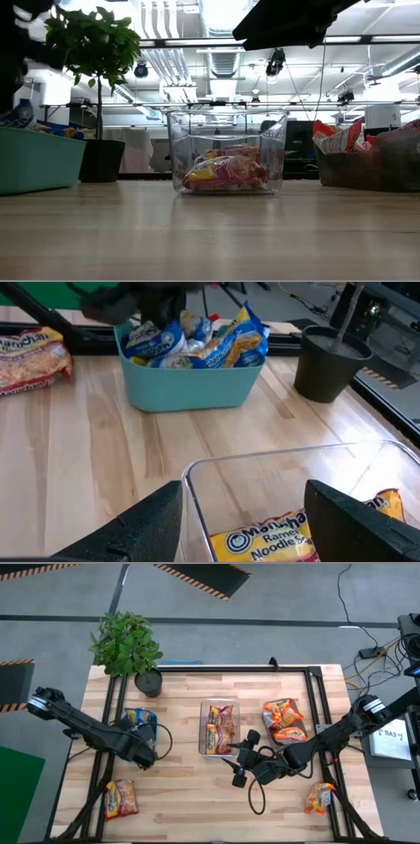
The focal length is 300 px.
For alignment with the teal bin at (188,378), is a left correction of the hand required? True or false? True
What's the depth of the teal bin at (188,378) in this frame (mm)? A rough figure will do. Approximately 383 mm.
